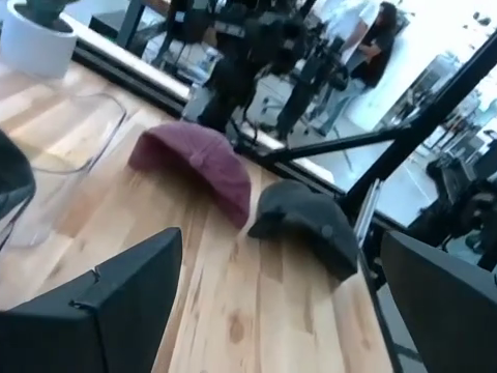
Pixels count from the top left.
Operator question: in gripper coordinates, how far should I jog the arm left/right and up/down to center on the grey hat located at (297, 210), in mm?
42 to the right; 139 down
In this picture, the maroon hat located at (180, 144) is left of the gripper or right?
left
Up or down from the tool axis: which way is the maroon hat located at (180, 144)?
down
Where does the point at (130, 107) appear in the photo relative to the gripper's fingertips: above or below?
above
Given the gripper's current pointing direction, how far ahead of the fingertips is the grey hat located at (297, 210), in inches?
13.7
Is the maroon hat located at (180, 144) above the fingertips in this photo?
yes
